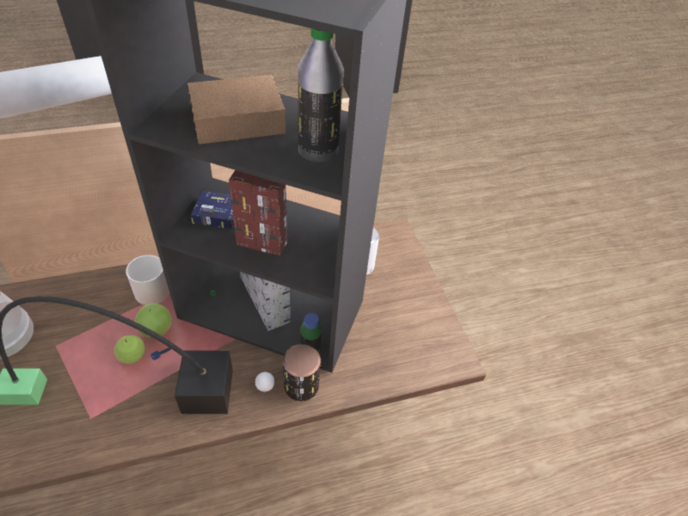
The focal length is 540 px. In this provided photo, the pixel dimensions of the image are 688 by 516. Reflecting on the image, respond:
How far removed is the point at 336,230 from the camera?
1.099 meters

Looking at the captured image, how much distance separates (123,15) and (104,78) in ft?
1.073

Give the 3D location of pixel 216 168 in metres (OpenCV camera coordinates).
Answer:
(-0.377, -0.263, 1.606)

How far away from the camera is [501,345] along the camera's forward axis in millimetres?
2053

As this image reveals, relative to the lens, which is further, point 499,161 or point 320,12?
point 499,161

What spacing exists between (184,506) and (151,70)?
128.1cm

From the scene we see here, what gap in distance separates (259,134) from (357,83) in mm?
266

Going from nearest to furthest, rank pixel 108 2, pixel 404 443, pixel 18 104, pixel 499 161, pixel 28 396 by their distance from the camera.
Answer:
pixel 108 2 → pixel 18 104 → pixel 28 396 → pixel 404 443 → pixel 499 161

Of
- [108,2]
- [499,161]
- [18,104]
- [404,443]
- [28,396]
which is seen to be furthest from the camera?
[499,161]

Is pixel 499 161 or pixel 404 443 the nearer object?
pixel 404 443

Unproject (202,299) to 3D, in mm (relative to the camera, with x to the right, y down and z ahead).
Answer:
(-331, 98, 1273)

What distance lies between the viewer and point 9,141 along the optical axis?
136.6 cm

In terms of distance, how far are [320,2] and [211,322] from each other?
785 mm

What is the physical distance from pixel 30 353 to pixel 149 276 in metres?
0.295

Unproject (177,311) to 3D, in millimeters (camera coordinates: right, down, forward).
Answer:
(-374, 121, 1222)

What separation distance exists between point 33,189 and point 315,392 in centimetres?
98.5

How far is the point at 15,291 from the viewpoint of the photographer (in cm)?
127.0

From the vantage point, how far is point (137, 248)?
68.88 inches

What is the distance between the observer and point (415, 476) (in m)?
1.706

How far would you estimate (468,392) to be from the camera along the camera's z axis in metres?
1.912

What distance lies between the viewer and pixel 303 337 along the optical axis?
1.145 metres

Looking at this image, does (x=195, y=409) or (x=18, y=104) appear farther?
(x=195, y=409)

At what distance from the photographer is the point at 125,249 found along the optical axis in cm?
174.1
